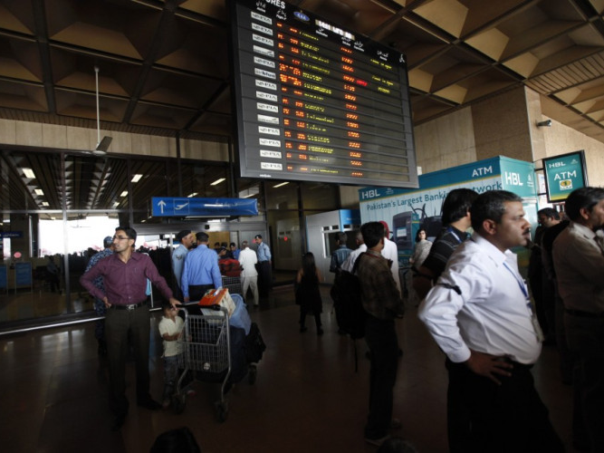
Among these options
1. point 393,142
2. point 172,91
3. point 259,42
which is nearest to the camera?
point 259,42

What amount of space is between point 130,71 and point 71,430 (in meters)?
5.53

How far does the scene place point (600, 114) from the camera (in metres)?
10.7

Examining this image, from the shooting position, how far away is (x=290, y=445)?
8.66 feet

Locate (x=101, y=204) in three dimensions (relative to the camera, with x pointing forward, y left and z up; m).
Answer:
(9.10, 5.36, 0.60)

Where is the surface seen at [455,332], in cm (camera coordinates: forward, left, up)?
(148, -68, -47)

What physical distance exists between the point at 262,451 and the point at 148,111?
7550 mm

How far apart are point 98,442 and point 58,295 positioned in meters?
9.66

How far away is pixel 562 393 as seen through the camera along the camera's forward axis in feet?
10.2

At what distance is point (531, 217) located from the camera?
765 centimetres

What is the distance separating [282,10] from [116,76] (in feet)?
13.3

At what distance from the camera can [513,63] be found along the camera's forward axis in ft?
22.8

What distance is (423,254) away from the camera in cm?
598

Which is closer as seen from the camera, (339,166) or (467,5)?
(339,166)

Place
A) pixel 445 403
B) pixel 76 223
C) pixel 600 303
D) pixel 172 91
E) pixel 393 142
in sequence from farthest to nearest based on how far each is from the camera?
pixel 76 223
pixel 172 91
pixel 393 142
pixel 445 403
pixel 600 303

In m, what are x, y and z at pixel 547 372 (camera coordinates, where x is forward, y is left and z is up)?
(3.57, -2.62, -1.56)

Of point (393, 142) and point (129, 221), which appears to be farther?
point (129, 221)

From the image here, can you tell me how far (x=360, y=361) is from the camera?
4347 mm

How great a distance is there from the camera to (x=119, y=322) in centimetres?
335

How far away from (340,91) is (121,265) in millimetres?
3237

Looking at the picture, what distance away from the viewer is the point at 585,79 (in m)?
7.97

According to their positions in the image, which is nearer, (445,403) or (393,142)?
(445,403)

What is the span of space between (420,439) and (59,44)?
21.7 ft
